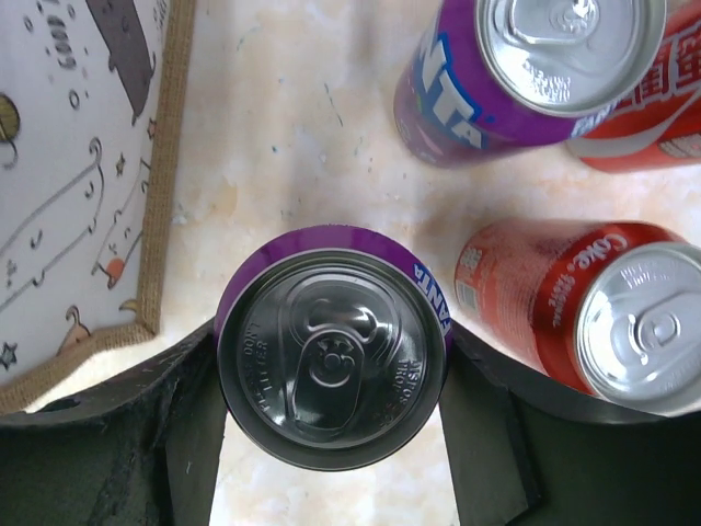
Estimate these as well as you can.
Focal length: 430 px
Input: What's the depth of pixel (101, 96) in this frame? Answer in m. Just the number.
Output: 0.146
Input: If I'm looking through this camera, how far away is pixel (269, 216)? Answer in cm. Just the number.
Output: 23.3
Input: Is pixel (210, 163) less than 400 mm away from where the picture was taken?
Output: Yes.
